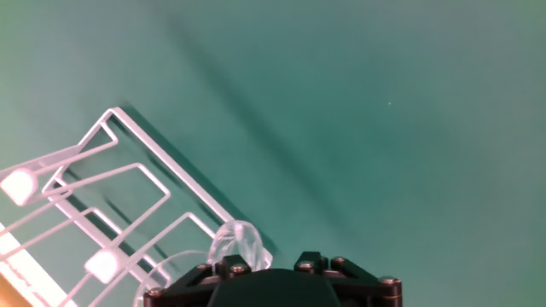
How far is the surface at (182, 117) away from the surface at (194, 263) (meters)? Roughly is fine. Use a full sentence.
distance from the surface at (182, 117) to the surface at (194, 263) is roughly 0.17 m

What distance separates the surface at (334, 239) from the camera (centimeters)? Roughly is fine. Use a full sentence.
Seen from the camera, the surface at (334, 239) lies at a depth of 41 cm.

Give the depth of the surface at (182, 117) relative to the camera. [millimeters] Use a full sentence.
Seen from the camera, the surface at (182, 117) lies at a depth of 399 mm.

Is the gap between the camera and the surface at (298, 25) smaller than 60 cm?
Yes

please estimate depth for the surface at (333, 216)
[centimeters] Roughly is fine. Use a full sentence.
The surface at (333, 216) has a depth from the camera of 40 cm.

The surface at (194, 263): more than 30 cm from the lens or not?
Yes

